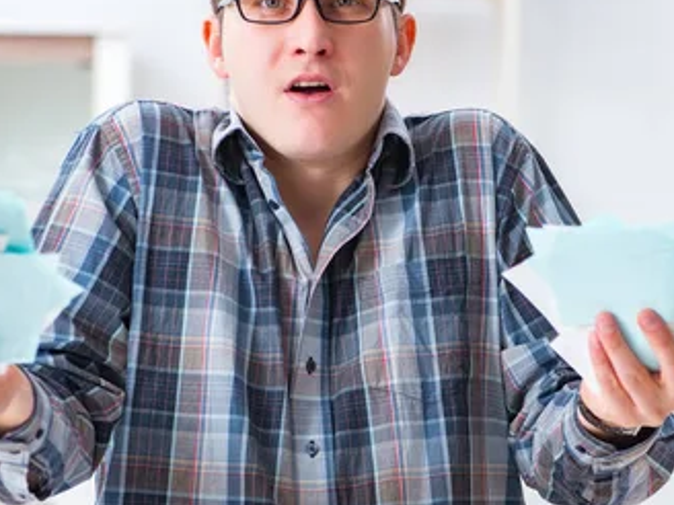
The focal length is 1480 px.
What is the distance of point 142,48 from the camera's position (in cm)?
372

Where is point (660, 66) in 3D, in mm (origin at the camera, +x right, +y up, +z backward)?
(838, 482, -3799)

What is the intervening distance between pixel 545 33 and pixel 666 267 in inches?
111

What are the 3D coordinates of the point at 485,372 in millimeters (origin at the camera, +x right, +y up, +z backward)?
(151, -122, -1499)

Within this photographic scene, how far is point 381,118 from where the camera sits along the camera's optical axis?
61.0 inches

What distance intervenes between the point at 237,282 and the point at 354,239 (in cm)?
13

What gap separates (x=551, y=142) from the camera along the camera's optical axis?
3769 mm

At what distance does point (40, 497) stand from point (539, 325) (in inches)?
20.0

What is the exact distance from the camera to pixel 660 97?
3802 millimetres

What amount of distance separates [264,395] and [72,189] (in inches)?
11.0

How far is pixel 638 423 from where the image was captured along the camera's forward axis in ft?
3.89

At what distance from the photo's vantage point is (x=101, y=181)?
1.48 meters

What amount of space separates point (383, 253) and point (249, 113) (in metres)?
0.20

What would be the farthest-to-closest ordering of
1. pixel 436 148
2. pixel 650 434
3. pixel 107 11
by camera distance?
pixel 107 11
pixel 436 148
pixel 650 434

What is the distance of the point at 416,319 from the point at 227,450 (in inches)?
9.1

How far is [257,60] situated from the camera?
1471 millimetres

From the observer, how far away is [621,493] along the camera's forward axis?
1.35 metres

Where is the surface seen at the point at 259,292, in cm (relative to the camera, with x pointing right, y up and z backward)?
(-8, -4, -146)

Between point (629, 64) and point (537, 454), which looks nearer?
point (537, 454)

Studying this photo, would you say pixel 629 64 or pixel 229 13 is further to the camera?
pixel 629 64

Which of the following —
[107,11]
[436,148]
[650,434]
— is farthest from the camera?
[107,11]

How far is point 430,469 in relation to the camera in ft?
4.74

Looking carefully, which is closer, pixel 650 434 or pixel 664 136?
pixel 650 434
